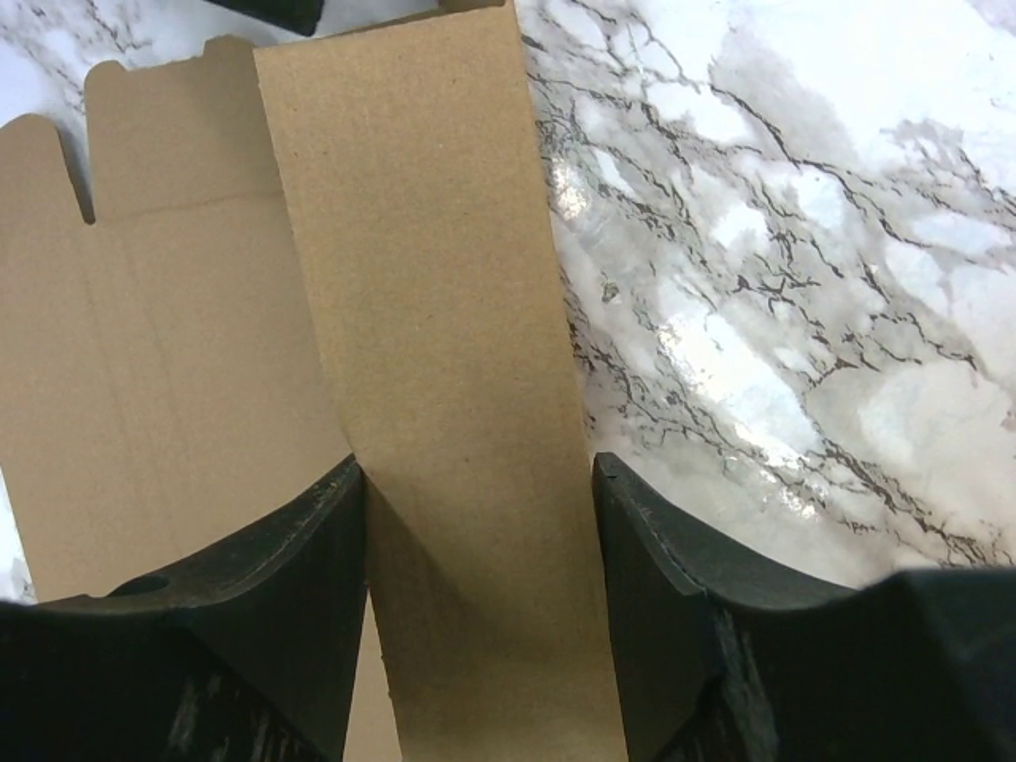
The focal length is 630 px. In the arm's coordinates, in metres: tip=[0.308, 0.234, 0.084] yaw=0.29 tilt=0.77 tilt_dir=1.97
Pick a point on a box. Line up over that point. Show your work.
Box: at (170, 396)
Going straight down, the gripper lands at: (486, 466)
Gap right in the picture ≈ -0.124 m
Gap up in the picture ≈ 0.009 m
Picture right, in the arm's axes = (cos(yaw), sin(yaw)) = (cos(0.29), sin(0.29)) = (0.958, 0.286)
Picture up, in the arm's axes = (-sin(yaw), cos(yaw)) = (-0.286, 0.958)
Move = gap right × picture right + gap up × picture up = -0.124 × (0.958, 0.286) + 0.009 × (-0.286, 0.958) = (-0.121, -0.027) m
Target = tip + move = (0.308, 0.234) + (-0.121, -0.027) = (0.187, 0.207) m
Distance to move = √((-0.121)² + (-0.027)²) = 0.124 m
Lined up before the move (within 0.02 m)? 0.124 ≥ 0.02, so no
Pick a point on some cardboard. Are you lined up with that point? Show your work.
Cardboard: at (404, 134)
Going straight down, the gripper lands at: (486, 466)
Gap right in the picture ≈ -0.011 m
Gap up in the picture ≈ 0.070 m
Picture right, in the arm's axes = (cos(yaw), sin(yaw)) = (cos(0.29), sin(0.29)) = (0.958, 0.286)
Picture up, in the arm's axes = (-sin(yaw), cos(yaw)) = (-0.286, 0.958)
Move = gap right × picture right + gap up × picture up = -0.011 × (0.958, 0.286) + 0.070 × (-0.286, 0.958) = (-0.031, 0.064) m
Target = tip + move = (0.308, 0.234) + (-0.031, 0.064) = (0.277, 0.298) m
Distance to move = √((-0.031)² + 0.064²) = 0.071 m
Lined up (within 0.02 m)? 0.071 ≥ 0.02, so no
